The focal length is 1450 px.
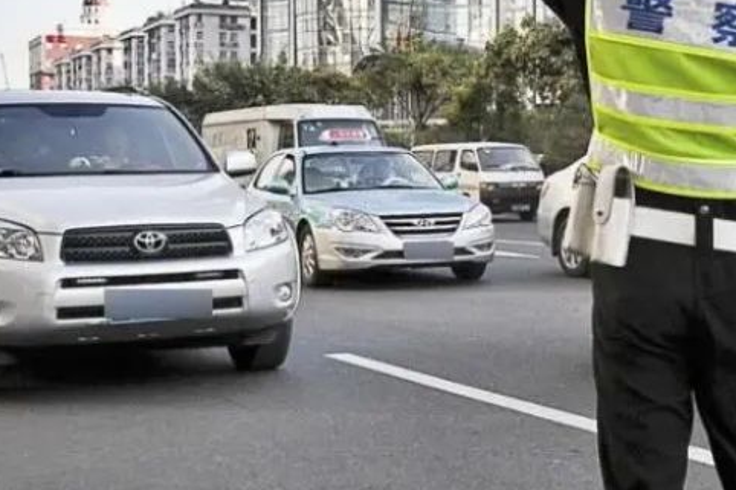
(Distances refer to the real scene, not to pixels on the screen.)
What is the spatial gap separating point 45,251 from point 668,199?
4951mm

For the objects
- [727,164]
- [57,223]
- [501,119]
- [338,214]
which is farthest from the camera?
[501,119]

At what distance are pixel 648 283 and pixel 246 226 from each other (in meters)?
5.08

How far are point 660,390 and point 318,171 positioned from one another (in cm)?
1198

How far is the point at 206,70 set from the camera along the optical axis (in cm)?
7683

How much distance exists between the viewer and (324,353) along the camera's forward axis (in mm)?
9095

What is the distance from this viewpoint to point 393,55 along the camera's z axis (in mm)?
62278

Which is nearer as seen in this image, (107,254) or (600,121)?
(600,121)

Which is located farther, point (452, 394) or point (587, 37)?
point (452, 394)

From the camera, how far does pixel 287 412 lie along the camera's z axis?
6.99m

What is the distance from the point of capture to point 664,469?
110 inches

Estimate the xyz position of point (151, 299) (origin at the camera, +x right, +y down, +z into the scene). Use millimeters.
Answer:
(-1086, 276, 7283)

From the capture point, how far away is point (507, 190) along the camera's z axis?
1158 inches

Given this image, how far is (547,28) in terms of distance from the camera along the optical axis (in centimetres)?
4865

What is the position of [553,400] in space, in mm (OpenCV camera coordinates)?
(920, 772, 7267)

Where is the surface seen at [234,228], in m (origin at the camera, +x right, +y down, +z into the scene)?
(-0.70, -0.09, 7.60)

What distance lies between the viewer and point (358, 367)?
8500 millimetres

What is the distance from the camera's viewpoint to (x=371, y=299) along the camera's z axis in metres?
12.7

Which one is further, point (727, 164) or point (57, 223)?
point (57, 223)

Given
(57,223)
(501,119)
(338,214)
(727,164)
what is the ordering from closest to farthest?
(727,164) → (57,223) → (338,214) → (501,119)

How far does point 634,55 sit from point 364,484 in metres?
2.95

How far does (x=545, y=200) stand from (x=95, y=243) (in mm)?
7452

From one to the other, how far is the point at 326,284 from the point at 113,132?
18.9ft
